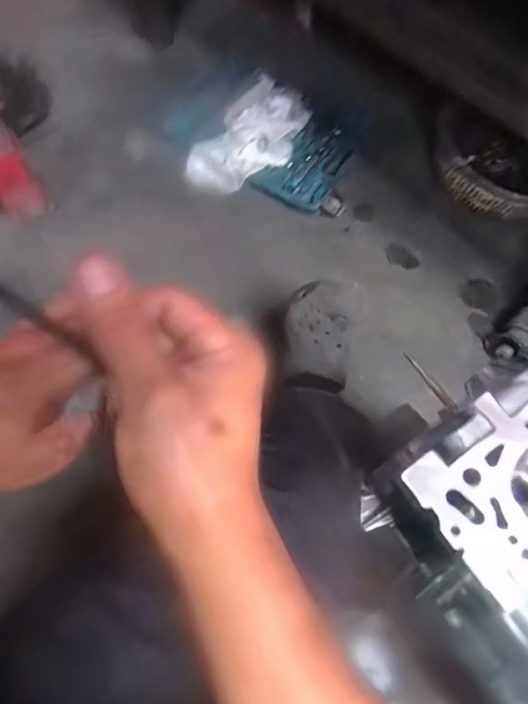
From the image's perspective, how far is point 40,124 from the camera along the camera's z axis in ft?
3.336

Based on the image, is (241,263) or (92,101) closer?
(241,263)

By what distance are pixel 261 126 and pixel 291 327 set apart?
44.7 cm

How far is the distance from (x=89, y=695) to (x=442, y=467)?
270 mm

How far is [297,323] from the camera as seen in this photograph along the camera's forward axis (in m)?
0.640

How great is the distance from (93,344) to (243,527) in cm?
9.3

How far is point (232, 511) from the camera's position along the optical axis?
0.183m

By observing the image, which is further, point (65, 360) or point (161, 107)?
point (161, 107)

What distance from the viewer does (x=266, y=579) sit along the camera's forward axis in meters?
0.181

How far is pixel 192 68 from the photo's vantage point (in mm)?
1062

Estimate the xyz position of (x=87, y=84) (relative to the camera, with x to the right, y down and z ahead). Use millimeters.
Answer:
(-400, -606, 1059)

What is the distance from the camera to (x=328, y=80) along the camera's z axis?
3.467 ft

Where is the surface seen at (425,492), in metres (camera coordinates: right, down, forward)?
(0.104, 0.091, 0.303)

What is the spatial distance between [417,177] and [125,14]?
846 millimetres

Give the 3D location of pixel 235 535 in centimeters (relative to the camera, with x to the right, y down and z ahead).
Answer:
(-1.1, 7.1, 18.2)

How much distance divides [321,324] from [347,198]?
15.51 inches

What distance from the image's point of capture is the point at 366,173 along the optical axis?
0.934 meters

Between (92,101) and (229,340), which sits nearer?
(229,340)

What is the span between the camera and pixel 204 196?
92.8 cm

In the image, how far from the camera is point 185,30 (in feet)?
3.432

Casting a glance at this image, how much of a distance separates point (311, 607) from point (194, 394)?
0.094 meters

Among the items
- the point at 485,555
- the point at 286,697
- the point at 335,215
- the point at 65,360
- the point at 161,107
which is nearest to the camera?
the point at 286,697

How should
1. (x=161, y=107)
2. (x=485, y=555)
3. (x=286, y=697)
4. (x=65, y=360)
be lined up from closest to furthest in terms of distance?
(x=286, y=697) → (x=65, y=360) → (x=485, y=555) → (x=161, y=107)
